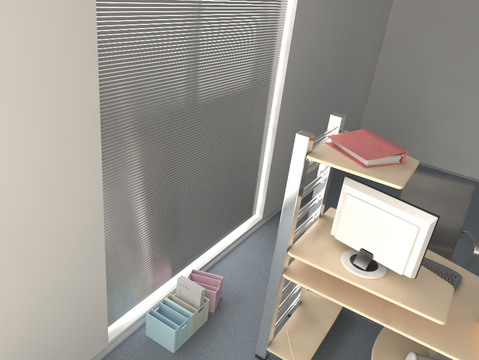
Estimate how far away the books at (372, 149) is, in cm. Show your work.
Edge pixels: (327, 135), (407, 152)
True size ≈ 41.9 cm
Size in the image = √((407 - 327)² + (152 - 135)²) = 82 px
Focal length ≈ 410 px
Depth = focal length × true size / size in the image = 410 × 41.9 / 82 = 209.5 cm
